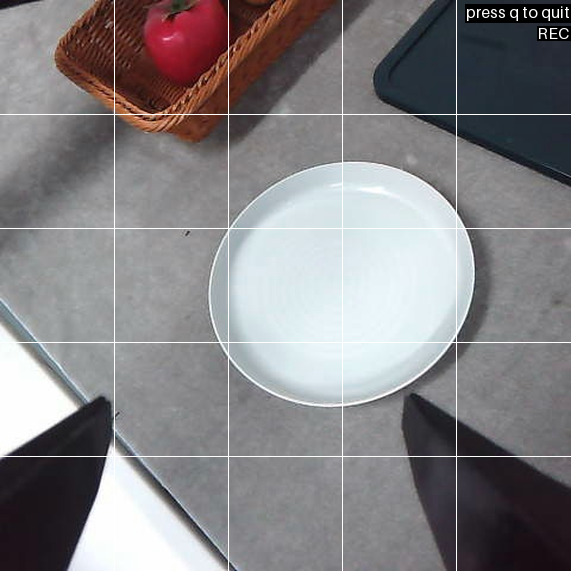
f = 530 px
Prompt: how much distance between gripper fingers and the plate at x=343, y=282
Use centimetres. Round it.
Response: 27

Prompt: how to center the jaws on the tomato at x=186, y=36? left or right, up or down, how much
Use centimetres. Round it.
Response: left: 6, up: 10

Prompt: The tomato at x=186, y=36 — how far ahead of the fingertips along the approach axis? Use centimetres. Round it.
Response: 39

